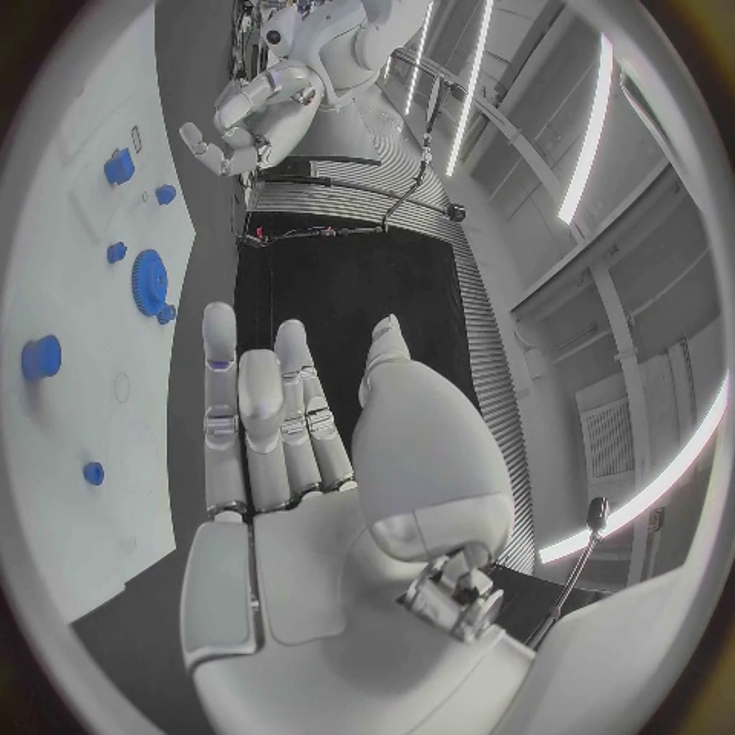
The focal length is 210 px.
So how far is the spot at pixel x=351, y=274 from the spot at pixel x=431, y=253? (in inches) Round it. ~24 inches
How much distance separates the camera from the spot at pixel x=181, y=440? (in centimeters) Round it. ~23 centimeters
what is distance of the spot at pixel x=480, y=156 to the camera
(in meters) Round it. ~2.26 meters
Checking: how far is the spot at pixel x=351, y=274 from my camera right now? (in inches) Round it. ~40 inches
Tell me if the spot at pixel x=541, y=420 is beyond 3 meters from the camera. nope
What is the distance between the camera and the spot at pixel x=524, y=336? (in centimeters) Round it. ~165 centimeters
